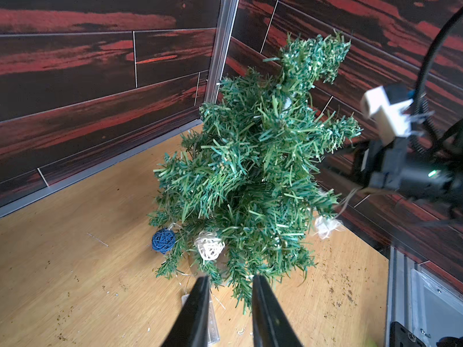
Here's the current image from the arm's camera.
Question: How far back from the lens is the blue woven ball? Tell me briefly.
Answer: Roughly 10.1 inches from the viewpoint.

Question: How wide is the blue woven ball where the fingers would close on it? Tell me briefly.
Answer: It's about 1.2 inches across.

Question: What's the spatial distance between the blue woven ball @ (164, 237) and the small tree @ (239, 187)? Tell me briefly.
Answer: Roughly 5.1 inches.

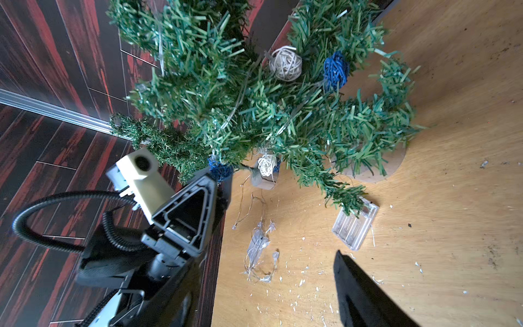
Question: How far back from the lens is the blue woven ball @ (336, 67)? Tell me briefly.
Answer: Roughly 6.3 inches from the viewpoint.

